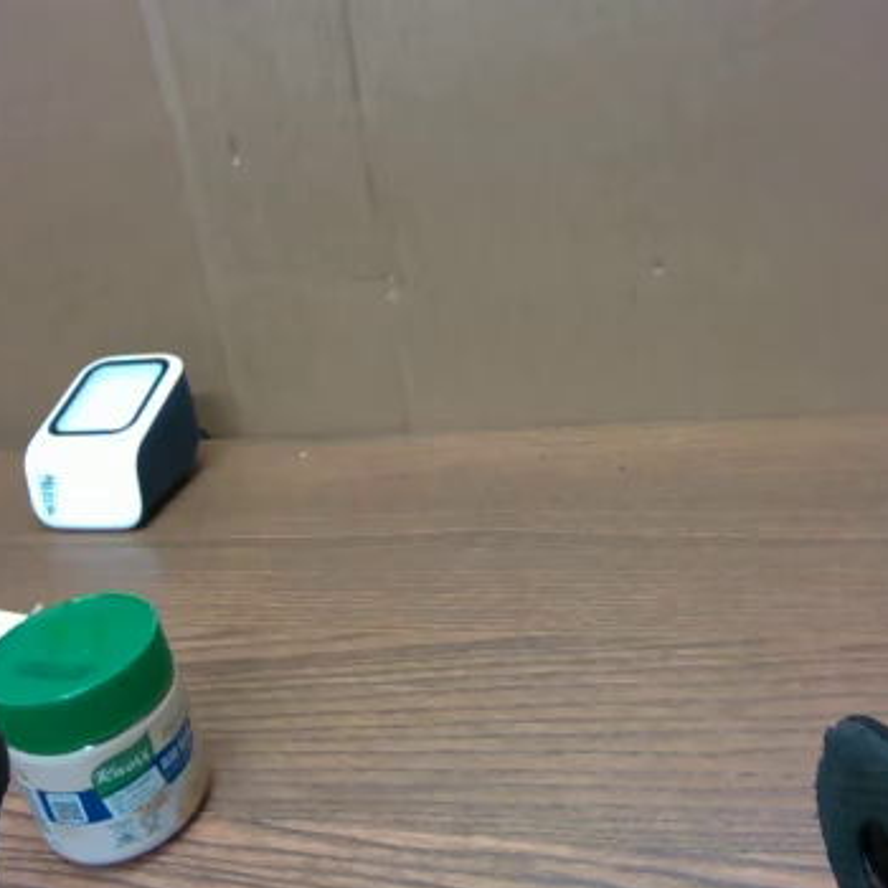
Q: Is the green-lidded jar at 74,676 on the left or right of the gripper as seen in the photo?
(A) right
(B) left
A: B
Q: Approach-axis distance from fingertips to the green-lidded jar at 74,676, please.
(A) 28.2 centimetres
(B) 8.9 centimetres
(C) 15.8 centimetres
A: C
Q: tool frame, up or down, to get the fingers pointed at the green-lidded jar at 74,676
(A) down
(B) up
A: A
